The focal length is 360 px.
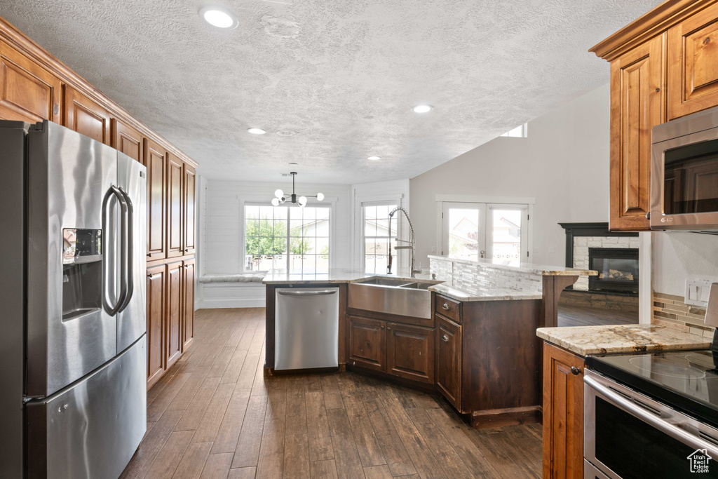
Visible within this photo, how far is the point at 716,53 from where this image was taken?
4.13 feet

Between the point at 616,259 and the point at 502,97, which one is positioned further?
the point at 616,259

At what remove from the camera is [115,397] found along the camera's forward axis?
1.83 m

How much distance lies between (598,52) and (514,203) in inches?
231

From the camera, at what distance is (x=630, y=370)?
123 centimetres

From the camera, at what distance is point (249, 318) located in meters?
5.82

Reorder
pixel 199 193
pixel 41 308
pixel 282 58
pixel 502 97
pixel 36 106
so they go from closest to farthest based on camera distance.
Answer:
1. pixel 41 308
2. pixel 36 106
3. pixel 282 58
4. pixel 502 97
5. pixel 199 193

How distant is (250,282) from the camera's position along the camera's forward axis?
261 inches

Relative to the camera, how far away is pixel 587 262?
7.04m

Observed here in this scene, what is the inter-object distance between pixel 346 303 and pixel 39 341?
2.40 m

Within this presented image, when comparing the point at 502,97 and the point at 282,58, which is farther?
the point at 502,97

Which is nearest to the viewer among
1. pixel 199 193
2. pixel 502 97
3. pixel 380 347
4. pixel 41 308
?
pixel 41 308

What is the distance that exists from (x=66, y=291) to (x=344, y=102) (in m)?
2.13

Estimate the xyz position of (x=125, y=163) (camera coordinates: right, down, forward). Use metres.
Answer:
(-1.26, -0.41, 1.96)

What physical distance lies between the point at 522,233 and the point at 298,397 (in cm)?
595

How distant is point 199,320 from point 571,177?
7.39 m

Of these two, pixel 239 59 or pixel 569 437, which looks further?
pixel 239 59

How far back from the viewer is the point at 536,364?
8.45 ft

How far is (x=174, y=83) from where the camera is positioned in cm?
248

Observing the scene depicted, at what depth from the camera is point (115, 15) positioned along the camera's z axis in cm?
170

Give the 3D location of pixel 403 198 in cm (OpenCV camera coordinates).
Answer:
(80, -73, 653)

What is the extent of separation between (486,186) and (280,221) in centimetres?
412

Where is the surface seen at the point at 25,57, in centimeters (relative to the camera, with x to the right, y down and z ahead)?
(-145, -79, 158)
